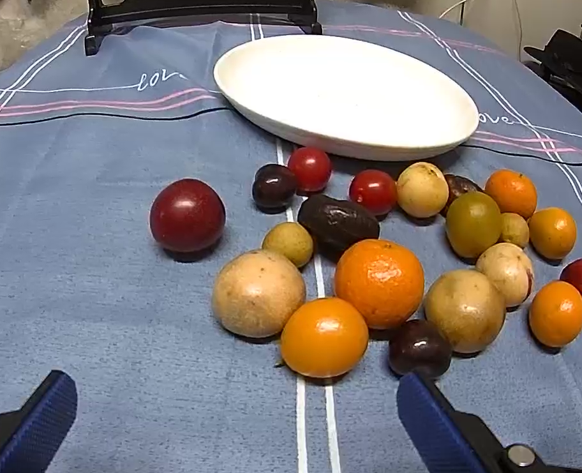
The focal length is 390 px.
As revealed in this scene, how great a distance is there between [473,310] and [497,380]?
0.139 ft

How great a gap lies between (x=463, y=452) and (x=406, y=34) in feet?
2.20

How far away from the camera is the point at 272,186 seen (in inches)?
9.54

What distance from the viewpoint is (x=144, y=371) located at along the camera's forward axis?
0.17 metres

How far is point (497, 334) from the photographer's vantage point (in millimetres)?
180

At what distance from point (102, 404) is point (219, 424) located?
5.4 cm

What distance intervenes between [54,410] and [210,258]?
0.14 meters

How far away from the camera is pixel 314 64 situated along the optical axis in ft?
1.42

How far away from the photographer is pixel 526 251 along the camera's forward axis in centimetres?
25.5

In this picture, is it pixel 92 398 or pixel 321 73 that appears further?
pixel 321 73

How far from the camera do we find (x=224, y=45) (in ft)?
1.59

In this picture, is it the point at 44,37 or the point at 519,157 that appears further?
the point at 44,37

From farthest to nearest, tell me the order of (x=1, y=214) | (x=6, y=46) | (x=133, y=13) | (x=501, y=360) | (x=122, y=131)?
1. (x=6, y=46)
2. (x=133, y=13)
3. (x=122, y=131)
4. (x=1, y=214)
5. (x=501, y=360)

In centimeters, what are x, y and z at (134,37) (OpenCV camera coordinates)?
(-22.4, -30.7, 50.6)

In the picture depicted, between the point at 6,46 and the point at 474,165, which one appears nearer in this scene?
the point at 474,165

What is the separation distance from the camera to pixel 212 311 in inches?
7.64

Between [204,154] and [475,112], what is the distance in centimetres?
25.5

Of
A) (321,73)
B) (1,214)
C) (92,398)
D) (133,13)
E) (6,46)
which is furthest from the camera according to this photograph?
(6,46)

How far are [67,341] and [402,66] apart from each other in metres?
0.44

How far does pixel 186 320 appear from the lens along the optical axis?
18.8cm

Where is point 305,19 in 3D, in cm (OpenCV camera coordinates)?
(3.4, -34.6, 56.1)

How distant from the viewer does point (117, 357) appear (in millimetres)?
167

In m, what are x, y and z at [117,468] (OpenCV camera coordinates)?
(-0.067, 0.093, 0.126)
